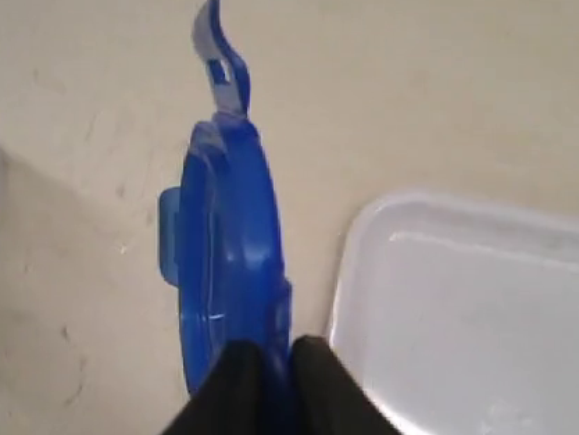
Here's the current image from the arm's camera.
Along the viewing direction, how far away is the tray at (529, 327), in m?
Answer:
0.310
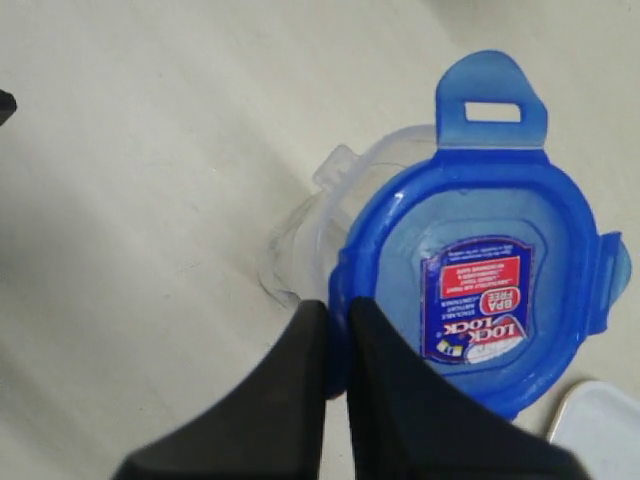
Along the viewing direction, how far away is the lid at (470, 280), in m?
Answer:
0.138
